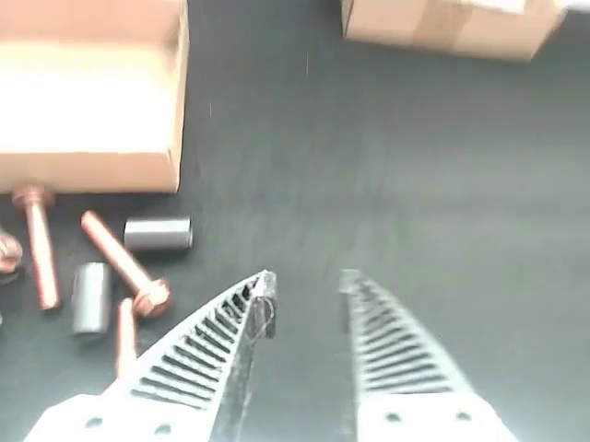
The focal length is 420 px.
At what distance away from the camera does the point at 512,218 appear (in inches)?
11.09

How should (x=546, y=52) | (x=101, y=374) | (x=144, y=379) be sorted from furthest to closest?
(x=546, y=52) > (x=101, y=374) > (x=144, y=379)

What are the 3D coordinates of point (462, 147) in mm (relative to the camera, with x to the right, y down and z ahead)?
(127, -49, 311)

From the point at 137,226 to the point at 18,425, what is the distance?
110 millimetres

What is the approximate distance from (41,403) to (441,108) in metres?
0.32

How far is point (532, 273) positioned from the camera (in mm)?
262

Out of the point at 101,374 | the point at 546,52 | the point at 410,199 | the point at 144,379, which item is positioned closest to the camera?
the point at 144,379

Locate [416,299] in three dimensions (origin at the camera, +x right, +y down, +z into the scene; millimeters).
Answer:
(73, 50, 246)

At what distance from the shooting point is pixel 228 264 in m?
0.24

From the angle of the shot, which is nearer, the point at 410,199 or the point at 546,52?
the point at 410,199

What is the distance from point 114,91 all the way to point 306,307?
202mm

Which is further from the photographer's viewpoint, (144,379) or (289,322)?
(289,322)

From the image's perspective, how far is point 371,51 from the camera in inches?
14.14

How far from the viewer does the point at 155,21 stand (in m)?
0.31

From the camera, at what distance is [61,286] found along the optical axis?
0.755 ft

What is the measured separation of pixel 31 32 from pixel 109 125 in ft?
0.36

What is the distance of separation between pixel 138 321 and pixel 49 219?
3.41 inches

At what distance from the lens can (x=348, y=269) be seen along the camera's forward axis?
251 mm

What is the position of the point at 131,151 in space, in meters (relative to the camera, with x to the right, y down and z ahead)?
(-0.085, -0.034, 0.225)

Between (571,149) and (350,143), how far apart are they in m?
0.17

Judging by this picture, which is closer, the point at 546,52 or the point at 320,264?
the point at 320,264

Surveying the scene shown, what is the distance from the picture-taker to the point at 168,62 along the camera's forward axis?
31.6cm

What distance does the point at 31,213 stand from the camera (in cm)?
24.3
